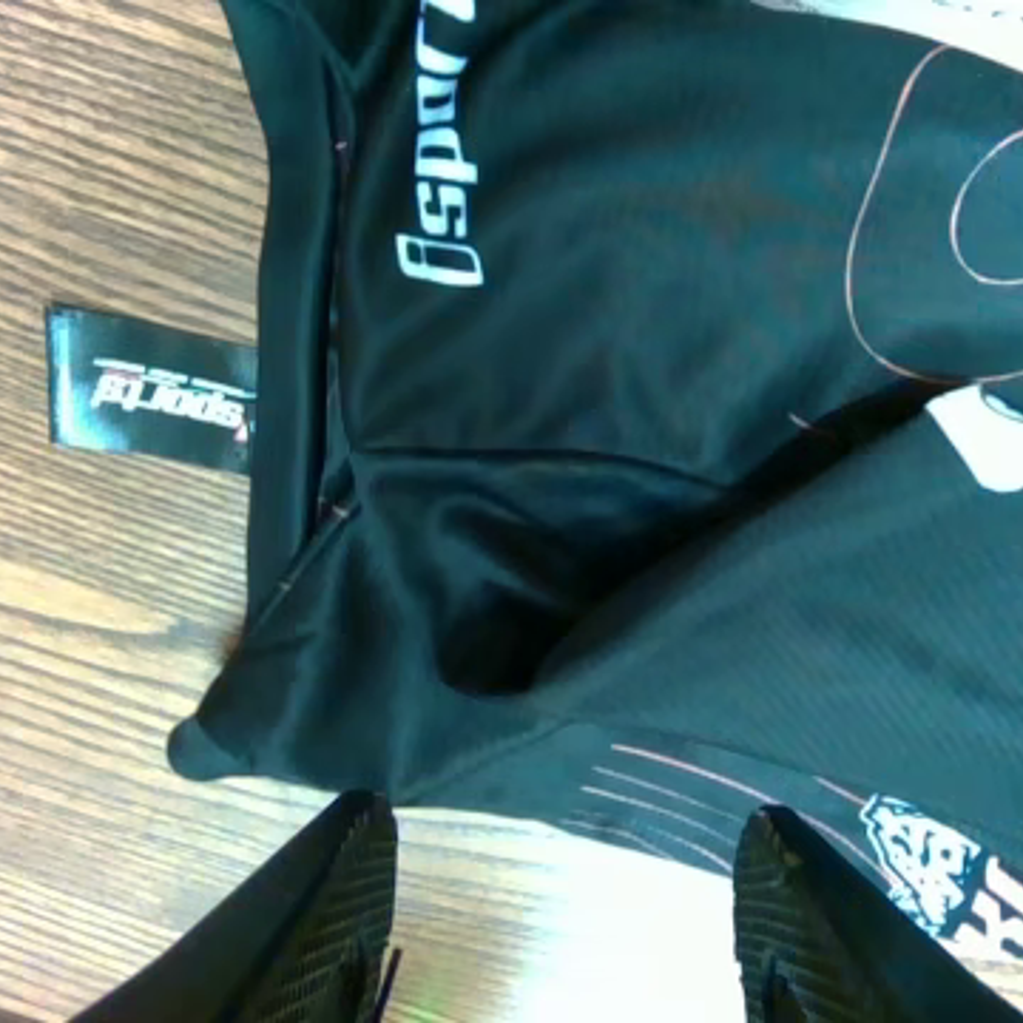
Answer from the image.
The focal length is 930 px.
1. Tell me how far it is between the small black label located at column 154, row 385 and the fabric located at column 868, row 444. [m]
0.142
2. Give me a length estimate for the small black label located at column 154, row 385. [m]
0.044
